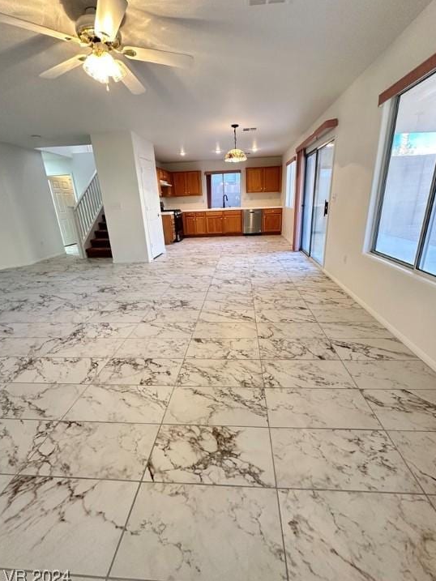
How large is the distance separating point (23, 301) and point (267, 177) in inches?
289

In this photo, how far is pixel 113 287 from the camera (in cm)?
390

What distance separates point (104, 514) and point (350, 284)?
126 inches

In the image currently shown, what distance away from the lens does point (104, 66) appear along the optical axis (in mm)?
1704

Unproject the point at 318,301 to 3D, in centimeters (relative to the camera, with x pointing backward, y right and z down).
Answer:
(-304, 127, 13)

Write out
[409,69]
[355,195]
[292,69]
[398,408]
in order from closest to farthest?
[398,408], [409,69], [292,69], [355,195]

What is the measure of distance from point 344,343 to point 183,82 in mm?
3200

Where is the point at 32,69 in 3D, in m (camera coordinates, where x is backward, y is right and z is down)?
(-2.29, -1.79, -2.14)

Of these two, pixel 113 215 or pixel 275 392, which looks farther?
pixel 113 215

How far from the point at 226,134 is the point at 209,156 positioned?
2.69 meters

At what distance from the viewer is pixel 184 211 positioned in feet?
27.3

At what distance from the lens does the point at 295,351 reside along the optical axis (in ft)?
6.78

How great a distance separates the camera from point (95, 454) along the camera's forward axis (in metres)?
1.32

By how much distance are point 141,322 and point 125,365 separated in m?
0.75

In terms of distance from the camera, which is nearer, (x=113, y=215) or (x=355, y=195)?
(x=355, y=195)

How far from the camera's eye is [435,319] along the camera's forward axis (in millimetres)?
1739

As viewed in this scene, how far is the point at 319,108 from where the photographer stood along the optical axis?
3578 mm

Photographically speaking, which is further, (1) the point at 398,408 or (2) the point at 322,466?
(1) the point at 398,408

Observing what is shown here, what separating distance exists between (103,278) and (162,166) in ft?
18.6

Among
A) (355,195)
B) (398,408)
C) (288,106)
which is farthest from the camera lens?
(288,106)

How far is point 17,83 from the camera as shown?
8.34ft

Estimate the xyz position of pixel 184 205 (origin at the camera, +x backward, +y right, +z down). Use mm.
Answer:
(-8720, -1217, -3120)

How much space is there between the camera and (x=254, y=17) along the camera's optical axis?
170 cm
